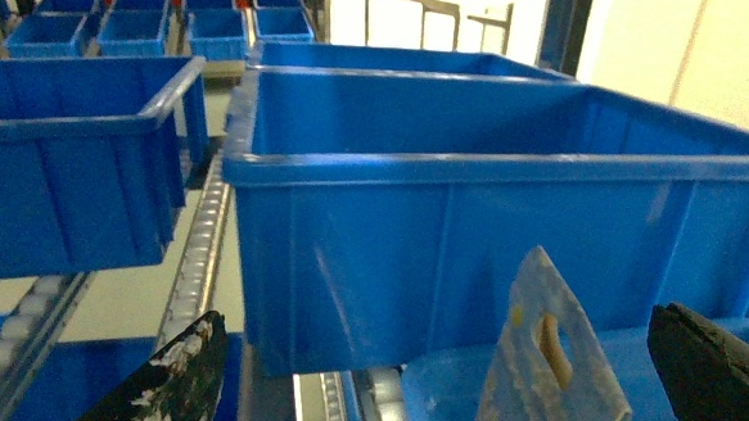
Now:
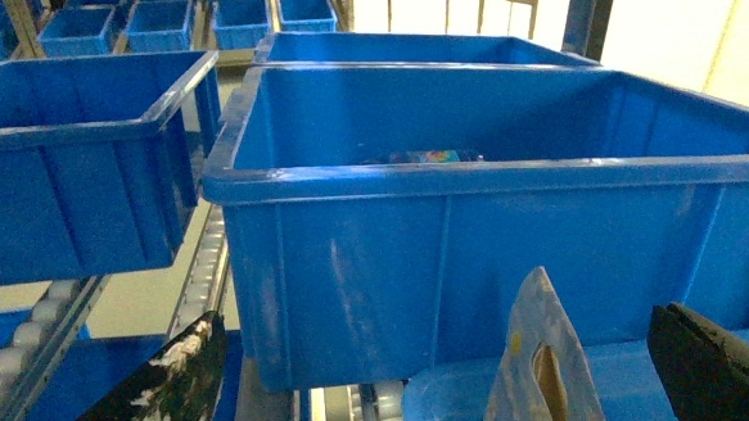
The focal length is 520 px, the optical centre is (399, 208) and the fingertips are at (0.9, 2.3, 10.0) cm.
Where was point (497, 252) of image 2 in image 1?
[493, 241]
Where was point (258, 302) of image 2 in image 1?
[267, 286]
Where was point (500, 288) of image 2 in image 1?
[494, 276]
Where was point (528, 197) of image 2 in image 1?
[522, 188]
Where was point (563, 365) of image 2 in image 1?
[565, 329]
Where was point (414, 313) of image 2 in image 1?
[414, 300]
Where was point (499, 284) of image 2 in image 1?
[493, 272]
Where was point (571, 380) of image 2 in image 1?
[573, 339]
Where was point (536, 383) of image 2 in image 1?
[538, 348]
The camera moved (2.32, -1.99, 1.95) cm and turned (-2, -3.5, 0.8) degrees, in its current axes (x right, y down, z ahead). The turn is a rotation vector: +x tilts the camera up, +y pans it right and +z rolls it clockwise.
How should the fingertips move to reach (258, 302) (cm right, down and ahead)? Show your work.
In image 1: (267, 286)
Lens distortion: small
Without the rotation = (267, 286) rotated by (2, 3.5, -0.8) degrees = (302, 268)
Shift in x = 302 − 258 = 44 px
Pixels from centre = 302 − 399 = -97 px
Depth = (focal length × move right − pixels from centre × move ahead) / shift = (520 × 2.32 − (-97) × 1.95) / 44 = (1206.4 − (-189.15)) / 44 = 1395.55 / 44 = 31.7 cm
Right of the camera = (x − centre x) × depth / focal length = (258 − 399) × 31.7 / 520 = -8.6 cm
Down from the camera = (y − centre y) × depth / focal length = (302 − 208) × 31.7 / 520 = 5.7 cm
Offset = (right, down, depth) − fingertips = (-8.6, 5.7, 31.7) − (0.9, 2.3, 10.0) = (-9.5, 3.4, 21.7) cm
Is that point where the fingertips would close? no
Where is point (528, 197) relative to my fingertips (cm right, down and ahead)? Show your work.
In image 1: (522, 188)
Lens distortion: small
Without the rotation = (522, 188) rotated by (2, 3.5, -0.8) degrees = (556, 167)
Shift in y = 167 − 197 = -30 px
Pixels from centre = 167 − 208 = -41 px
Depth = (focal length × move down − pixels from centre × move ahead) / shift = (520 × (-1.99) − (-41) × 1.95) / (-30) = (-1034.8 − (-79.95)) / (-30) = -954.85 / (-30) = 31.8 cm
Right of the camera = (x − centre x) × depth / focal length = (528 − 399) × 31.8 / 520 = 7.9 cm
Down from the camera = (y − centre y) × depth / focal length = (197 − 208) × 31.8 / 520 = -0.7 cm
Offset = (right, down, depth) − fingertips = (7.9, -0.7, 31.8) − (0.9, 2.3, 10.0) = (7.0, -3.0, 21.8) cm
Is that point where the fingertips would close? no
